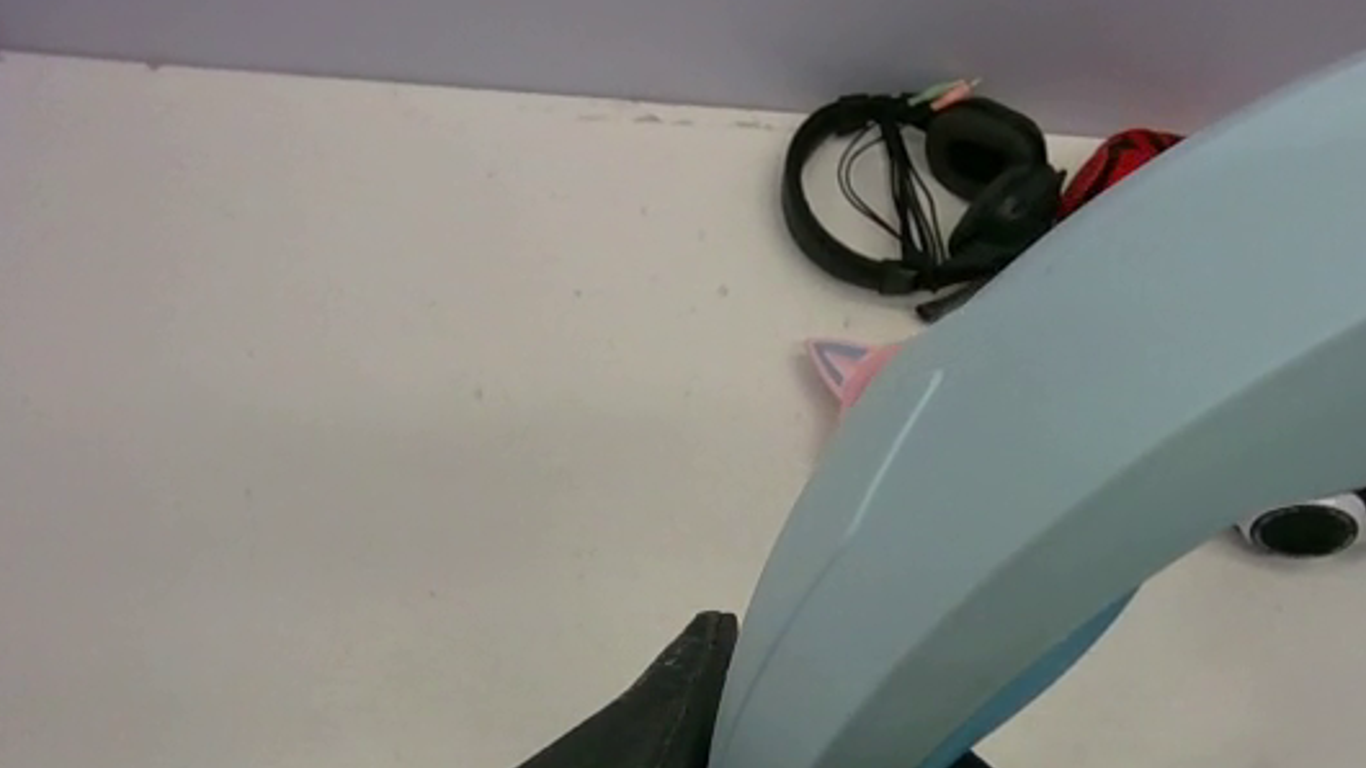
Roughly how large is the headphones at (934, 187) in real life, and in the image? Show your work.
Actual span: about 19.6 cm
Edges: (781, 207), (1058, 172)
Span in the image = sqrt((1058 - 781)^2 + (207 - 172)^2) = 279 px
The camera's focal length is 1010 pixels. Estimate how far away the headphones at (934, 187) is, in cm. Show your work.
Depth = focal length * actual span / span in the image = 1010 * 19.6 / 279 = 71.0 cm
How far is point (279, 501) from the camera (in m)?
0.584
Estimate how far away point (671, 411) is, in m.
0.657
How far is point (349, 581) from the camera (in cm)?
57.8
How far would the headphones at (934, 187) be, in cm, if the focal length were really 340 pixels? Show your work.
Depth = focal length * actual span / span in the image = 340 * 19.6 / 279 = 23.9 cm
